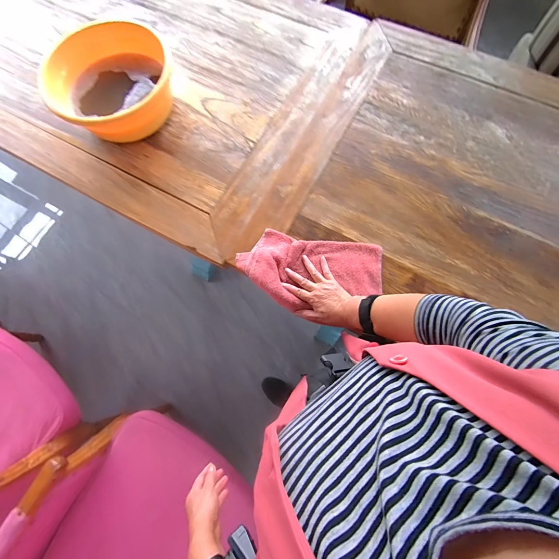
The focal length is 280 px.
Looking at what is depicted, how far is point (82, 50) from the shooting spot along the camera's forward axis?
0.746 metres

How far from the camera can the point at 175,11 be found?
3.341 ft

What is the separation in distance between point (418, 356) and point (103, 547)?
3.632 feet

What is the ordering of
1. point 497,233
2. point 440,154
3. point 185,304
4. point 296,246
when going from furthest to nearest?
point 185,304
point 440,154
point 497,233
point 296,246

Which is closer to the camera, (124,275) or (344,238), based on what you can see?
(344,238)

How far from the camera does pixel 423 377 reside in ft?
0.884

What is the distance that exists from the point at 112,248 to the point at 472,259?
179.0cm

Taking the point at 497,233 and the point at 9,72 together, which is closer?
the point at 497,233

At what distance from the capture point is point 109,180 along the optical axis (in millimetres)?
808

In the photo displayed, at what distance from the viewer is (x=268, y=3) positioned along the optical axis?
1024mm

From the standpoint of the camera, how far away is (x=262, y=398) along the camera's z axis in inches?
57.79

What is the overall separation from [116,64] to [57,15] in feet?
1.729

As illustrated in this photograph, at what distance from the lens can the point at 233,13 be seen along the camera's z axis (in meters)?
1.021

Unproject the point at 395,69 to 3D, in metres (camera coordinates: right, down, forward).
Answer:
(0.398, -0.722, 0.958)

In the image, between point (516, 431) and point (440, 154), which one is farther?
point (440, 154)

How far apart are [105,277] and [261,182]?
1.286 meters

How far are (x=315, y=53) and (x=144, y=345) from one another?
1545mm

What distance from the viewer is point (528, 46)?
138.0 centimetres

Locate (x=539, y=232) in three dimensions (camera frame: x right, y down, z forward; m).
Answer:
(0.734, -0.132, 0.786)

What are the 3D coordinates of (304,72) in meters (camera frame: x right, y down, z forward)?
(0.084, -0.701, 0.946)

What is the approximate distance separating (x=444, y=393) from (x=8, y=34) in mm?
1670

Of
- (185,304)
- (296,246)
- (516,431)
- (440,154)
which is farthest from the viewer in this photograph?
(185,304)

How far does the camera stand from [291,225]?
2.483 feet
